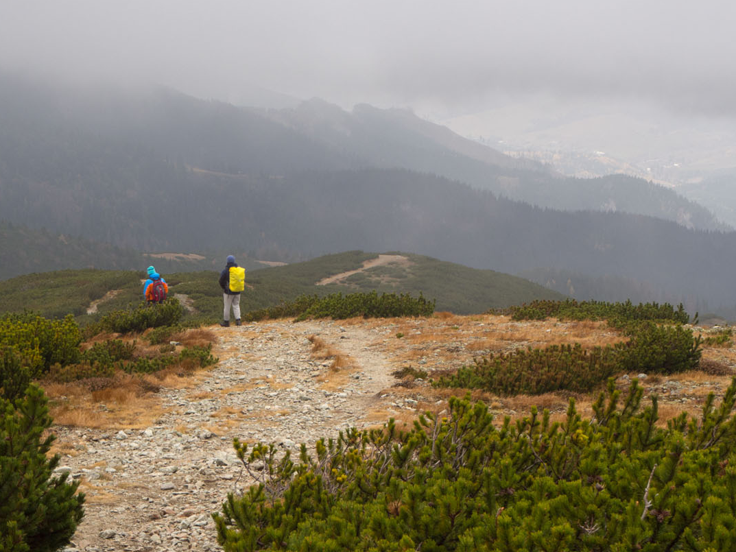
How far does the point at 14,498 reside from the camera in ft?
13.4

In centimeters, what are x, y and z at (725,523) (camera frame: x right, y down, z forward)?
(165, 115, 272)

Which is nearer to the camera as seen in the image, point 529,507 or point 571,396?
point 529,507

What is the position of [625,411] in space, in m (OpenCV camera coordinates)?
(2.49, 1.33, 5.79)

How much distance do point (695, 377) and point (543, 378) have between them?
11.3 ft

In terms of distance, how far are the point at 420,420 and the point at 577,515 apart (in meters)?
2.80

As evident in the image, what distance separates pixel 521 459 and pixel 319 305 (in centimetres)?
2137

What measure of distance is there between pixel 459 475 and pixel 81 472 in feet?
18.7

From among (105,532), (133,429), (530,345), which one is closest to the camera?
(105,532)

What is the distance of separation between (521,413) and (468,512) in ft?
23.9

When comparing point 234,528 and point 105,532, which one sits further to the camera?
point 105,532

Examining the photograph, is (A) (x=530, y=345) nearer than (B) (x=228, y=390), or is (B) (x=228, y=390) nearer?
(B) (x=228, y=390)

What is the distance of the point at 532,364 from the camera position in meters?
13.1

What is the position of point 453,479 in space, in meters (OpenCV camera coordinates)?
(0.69, 1.66, 4.79)

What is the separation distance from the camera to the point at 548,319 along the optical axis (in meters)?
21.7

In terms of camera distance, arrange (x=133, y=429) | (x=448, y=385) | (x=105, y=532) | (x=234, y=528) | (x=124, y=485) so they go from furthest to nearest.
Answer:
(x=448, y=385)
(x=133, y=429)
(x=124, y=485)
(x=105, y=532)
(x=234, y=528)

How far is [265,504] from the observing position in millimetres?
4727

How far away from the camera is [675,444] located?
3.98 m

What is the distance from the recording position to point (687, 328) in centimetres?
1872

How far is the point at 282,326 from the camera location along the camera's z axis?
23479mm

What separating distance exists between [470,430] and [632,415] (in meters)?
1.58

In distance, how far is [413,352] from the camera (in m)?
17.0

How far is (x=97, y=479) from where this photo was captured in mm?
7640
